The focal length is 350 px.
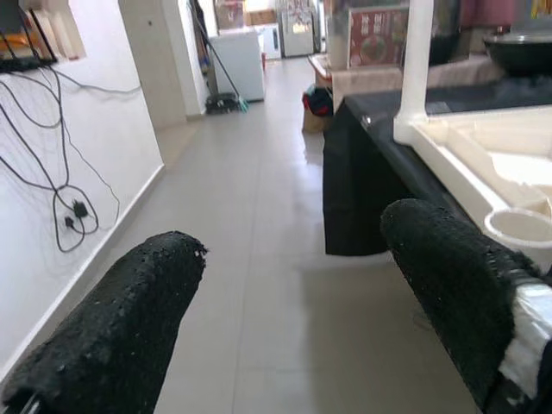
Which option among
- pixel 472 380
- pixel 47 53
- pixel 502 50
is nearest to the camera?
pixel 472 380

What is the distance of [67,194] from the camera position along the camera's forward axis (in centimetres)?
138.0

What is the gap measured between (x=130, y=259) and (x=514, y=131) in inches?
23.99

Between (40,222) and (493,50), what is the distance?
1.550 meters

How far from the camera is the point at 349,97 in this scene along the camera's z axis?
0.889 meters

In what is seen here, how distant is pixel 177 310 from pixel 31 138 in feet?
4.660

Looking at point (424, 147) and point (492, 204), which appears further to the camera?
point (424, 147)

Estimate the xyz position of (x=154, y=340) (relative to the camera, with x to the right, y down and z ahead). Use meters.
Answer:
(-0.026, 0.028, 0.073)

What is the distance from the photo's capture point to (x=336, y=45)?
1248mm

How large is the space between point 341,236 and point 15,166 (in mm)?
1083

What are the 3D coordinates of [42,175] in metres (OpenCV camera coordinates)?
(-0.853, -0.113, 1.247)

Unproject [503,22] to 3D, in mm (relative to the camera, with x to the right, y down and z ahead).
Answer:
(709, -588, 1115)

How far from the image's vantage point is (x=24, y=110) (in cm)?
117.7

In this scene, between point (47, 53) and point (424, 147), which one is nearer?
point (424, 147)

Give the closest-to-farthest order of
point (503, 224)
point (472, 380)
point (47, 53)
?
1. point (472, 380)
2. point (503, 224)
3. point (47, 53)

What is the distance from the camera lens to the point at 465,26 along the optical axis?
122.9 centimetres

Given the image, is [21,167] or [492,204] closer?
[492,204]

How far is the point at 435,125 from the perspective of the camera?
0.560 metres

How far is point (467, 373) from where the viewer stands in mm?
72

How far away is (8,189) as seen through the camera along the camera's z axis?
1.098 metres

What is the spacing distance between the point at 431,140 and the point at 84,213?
1.407 metres

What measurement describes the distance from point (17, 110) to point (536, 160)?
55.68 inches

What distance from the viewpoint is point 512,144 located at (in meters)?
0.520
